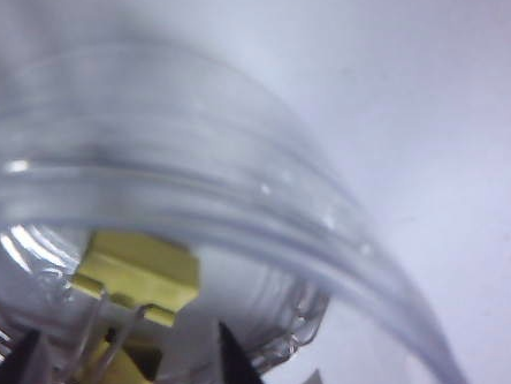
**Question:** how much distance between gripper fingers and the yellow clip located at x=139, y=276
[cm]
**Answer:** 1.8

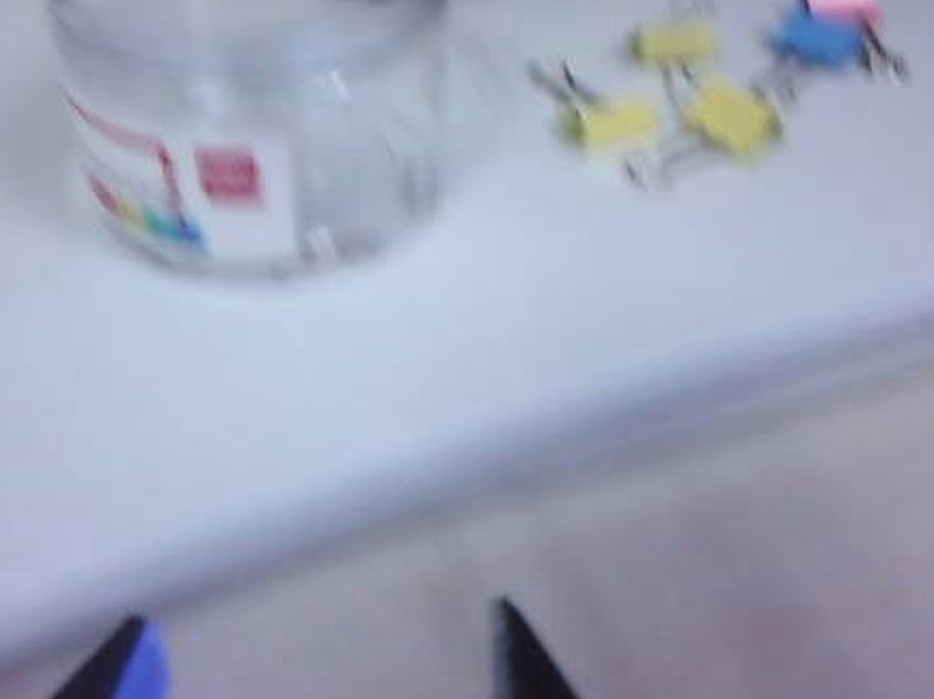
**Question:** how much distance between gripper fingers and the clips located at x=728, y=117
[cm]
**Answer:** 24.0

